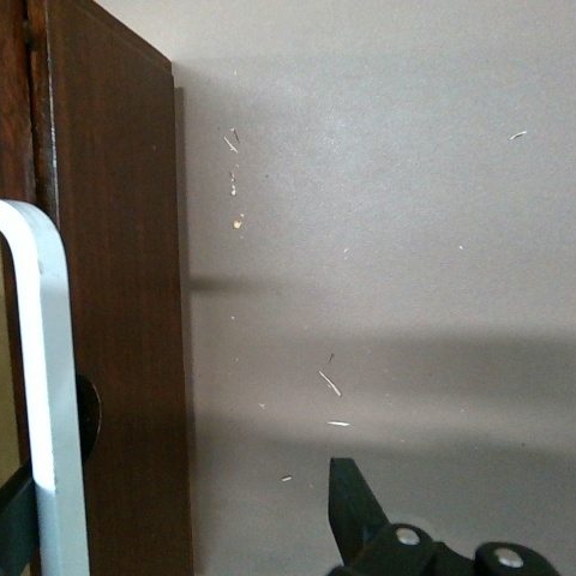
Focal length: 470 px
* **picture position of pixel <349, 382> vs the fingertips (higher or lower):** higher
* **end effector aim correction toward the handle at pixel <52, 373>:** left 0.04 m, up 0.04 m
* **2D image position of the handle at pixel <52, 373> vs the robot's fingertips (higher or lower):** higher
